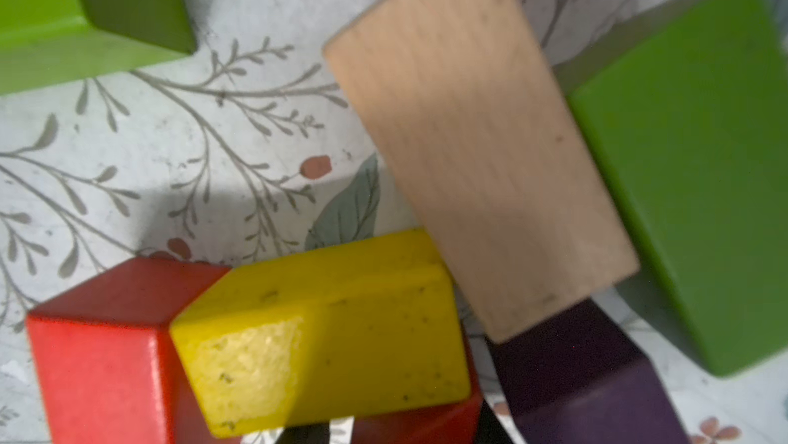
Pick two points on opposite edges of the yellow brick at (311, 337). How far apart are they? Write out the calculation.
Physical span ≈ 5.8 cm
Opposite edges: (182, 362), (456, 311)
Span in the image = sqrt((456 - 182)^2 + (362 - 311)^2) = 279 px
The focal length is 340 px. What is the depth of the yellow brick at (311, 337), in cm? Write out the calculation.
Depth = focal length * physical span / span in the image = 340 * 5.8 / 279 = 7.1 cm
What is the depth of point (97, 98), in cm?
8.7
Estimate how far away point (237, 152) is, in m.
0.088
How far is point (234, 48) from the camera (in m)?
0.082
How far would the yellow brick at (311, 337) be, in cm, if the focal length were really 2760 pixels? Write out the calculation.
Depth = focal length * physical span / span in the image = 2760 * 5.8 / 279 = 57.4 cm
